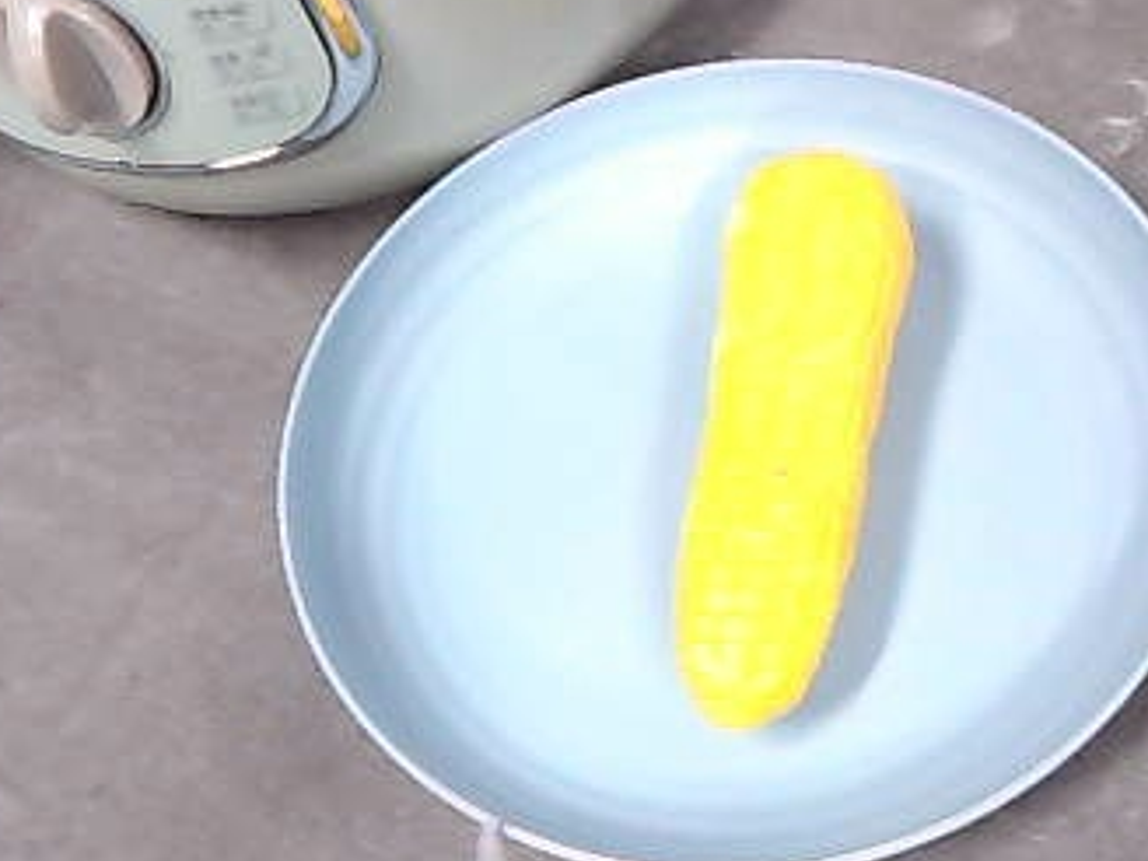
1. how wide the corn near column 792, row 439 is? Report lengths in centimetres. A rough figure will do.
Just about 3 centimetres.
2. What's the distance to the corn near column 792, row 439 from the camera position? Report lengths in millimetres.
That's 322 millimetres.
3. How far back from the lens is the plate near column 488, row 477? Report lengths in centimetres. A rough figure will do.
The depth is 37 centimetres.
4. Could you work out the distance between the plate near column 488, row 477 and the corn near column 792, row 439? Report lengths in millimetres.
Around 78 millimetres, point to point.
